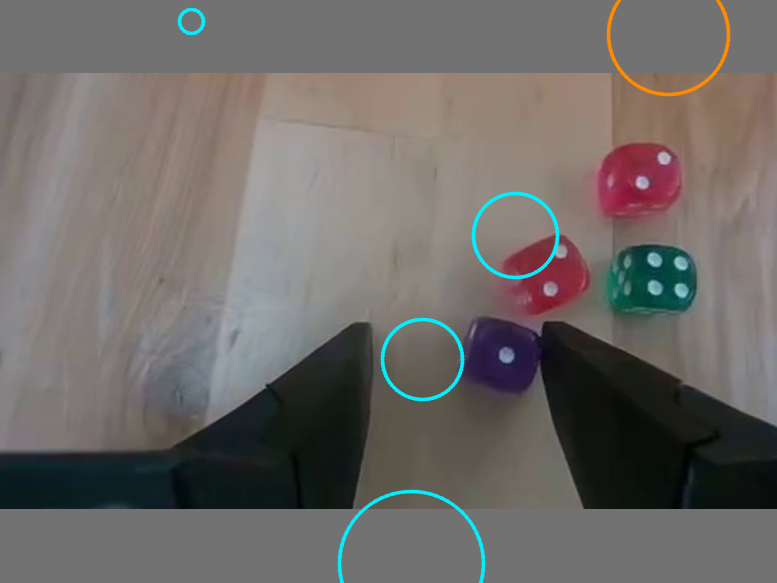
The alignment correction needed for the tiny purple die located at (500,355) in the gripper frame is 0.7 cm right and 0.0 cm down.
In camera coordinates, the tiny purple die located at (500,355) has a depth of 10.3 cm.
